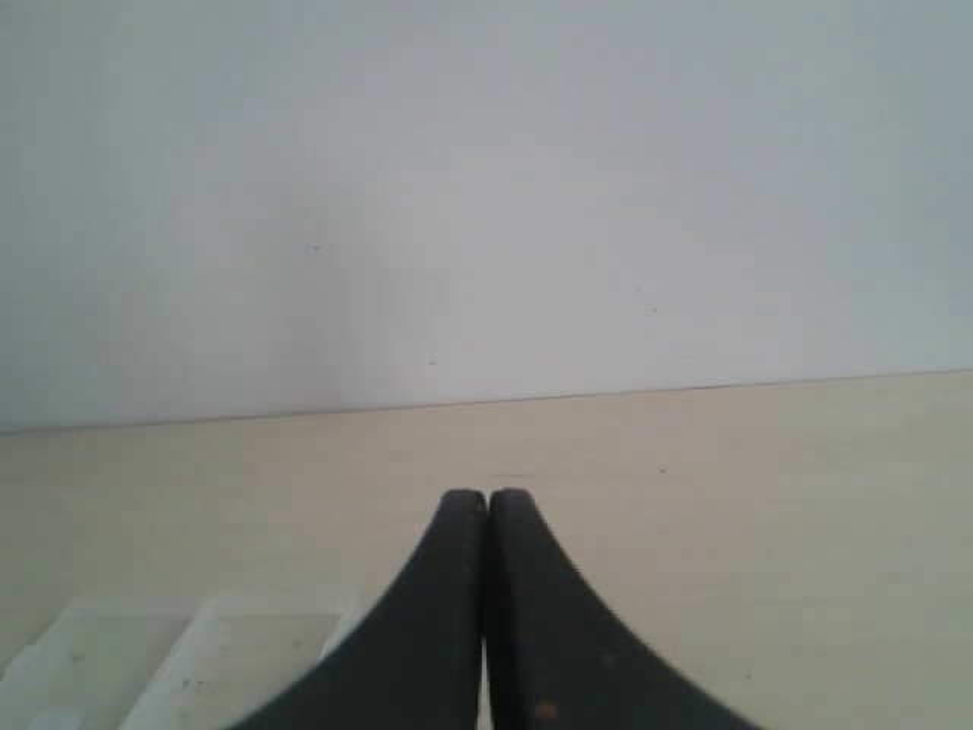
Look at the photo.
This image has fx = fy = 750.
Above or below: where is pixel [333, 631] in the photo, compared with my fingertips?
Below.
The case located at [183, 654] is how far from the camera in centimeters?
43.2cm.
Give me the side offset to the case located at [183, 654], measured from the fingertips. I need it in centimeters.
16.9cm left.
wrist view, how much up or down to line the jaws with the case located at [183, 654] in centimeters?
25.0cm down.
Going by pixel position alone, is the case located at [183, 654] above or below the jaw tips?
Below.
